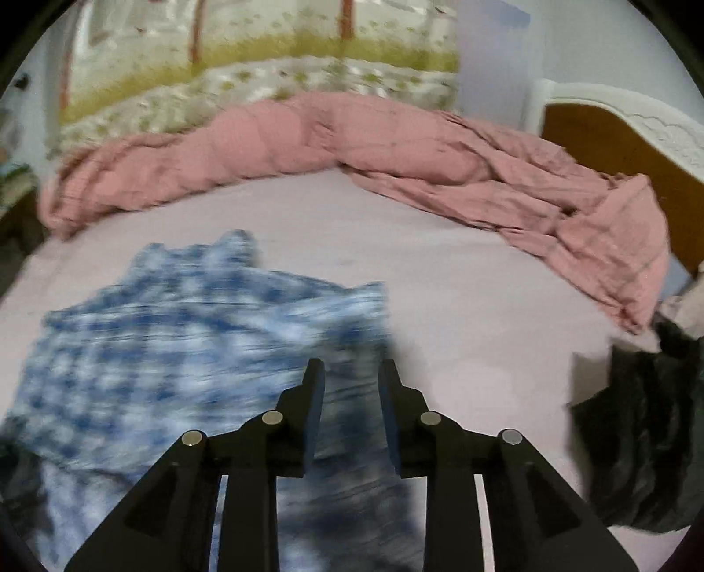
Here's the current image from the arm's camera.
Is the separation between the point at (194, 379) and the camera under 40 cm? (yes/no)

yes

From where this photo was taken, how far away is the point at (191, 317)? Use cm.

25.5 cm

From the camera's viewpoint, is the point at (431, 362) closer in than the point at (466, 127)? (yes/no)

yes

